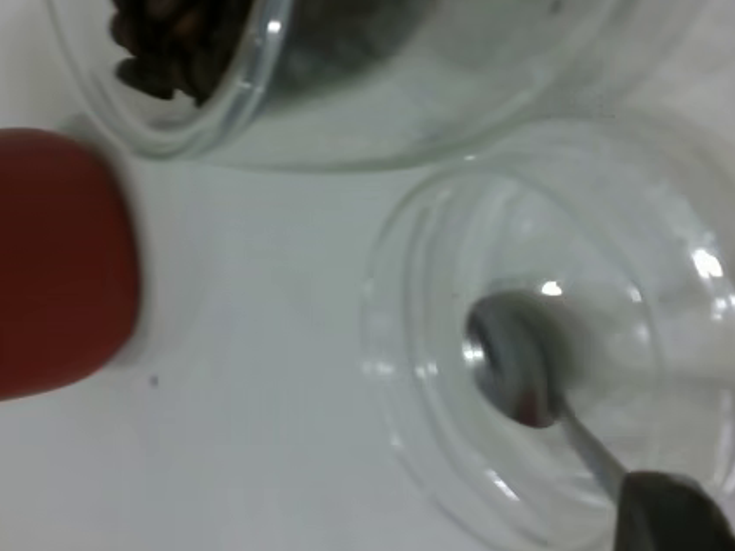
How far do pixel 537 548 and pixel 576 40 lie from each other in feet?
0.359

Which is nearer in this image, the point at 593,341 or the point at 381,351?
the point at 593,341

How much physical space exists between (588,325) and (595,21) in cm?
5.8

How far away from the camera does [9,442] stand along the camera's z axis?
511 millimetres

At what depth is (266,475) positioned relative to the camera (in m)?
0.321

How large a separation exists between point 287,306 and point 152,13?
0.131 meters

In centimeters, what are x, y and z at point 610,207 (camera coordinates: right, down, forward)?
(4.6, -1.3, 20.2)

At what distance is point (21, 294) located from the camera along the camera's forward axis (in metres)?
0.322

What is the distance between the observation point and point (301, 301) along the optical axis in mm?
288

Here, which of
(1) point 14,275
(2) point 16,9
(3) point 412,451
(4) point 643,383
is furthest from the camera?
(2) point 16,9

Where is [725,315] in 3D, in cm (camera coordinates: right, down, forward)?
(6.2, 0.7, 18.9)

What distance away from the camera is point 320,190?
27.1cm

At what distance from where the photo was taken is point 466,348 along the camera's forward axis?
23.2 cm

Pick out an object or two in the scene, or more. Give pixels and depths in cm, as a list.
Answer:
- coffee cup (4,272): 31.8 cm

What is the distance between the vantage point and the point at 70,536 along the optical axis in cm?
46.7

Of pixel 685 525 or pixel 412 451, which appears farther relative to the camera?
pixel 412 451

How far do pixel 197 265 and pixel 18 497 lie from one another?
0.250 metres

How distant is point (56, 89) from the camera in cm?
38.3
